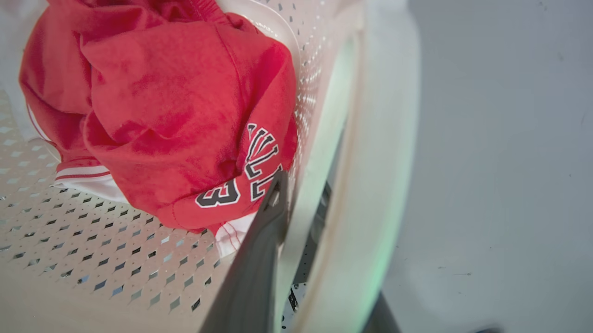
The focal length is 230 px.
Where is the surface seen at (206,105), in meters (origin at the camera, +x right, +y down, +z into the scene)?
(-0.063, -0.043, 0.162)

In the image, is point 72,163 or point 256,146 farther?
point 72,163

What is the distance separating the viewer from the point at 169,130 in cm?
16.7

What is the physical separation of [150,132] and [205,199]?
0.07m

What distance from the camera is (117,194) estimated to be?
0.21m

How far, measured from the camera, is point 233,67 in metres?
0.15

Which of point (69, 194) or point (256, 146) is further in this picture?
point (69, 194)

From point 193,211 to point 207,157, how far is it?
0.133ft

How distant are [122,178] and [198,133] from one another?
3.01 inches

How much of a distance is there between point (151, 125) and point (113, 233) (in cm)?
10.8

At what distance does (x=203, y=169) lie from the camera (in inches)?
6.65

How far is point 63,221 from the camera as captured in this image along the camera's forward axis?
0.630 ft

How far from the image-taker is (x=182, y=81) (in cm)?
16.0

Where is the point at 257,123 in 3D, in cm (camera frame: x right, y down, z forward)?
(-2.5, -2.9, 15.4)

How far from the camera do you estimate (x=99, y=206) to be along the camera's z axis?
0.689 feet

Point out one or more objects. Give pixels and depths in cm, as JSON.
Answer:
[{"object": "jersey", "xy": [172, 115], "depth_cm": 16.5}]

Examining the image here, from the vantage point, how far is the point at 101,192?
213 millimetres
